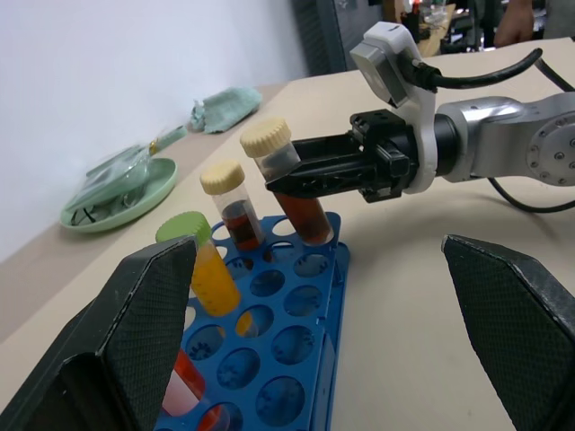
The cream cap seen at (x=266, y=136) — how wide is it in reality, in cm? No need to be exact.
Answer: 3 centimetres
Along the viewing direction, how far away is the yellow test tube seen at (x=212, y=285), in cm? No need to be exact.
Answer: 24 centimetres
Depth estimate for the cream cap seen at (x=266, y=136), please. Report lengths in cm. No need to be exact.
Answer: 22 centimetres
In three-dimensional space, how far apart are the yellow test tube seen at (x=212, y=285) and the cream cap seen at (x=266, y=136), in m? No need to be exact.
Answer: 0.10 metres
